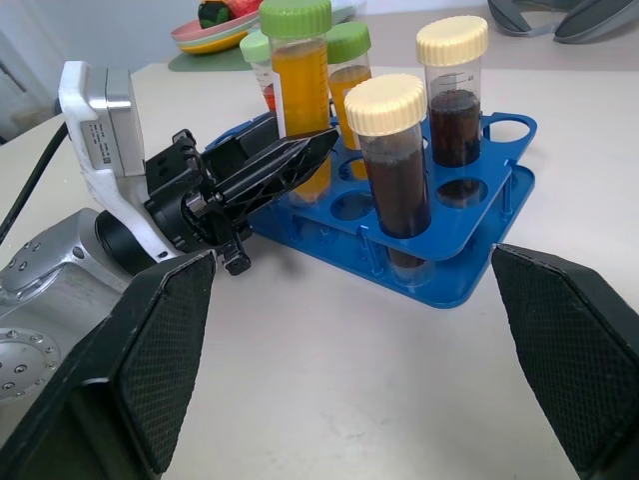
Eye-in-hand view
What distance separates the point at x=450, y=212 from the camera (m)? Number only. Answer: 0.213
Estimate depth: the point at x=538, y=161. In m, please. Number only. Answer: 0.275
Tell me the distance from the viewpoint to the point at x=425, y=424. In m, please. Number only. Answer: 0.176
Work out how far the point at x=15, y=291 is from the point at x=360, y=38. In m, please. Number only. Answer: 0.233
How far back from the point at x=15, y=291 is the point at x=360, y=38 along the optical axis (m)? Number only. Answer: 0.040
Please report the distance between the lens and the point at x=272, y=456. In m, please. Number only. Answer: 0.184
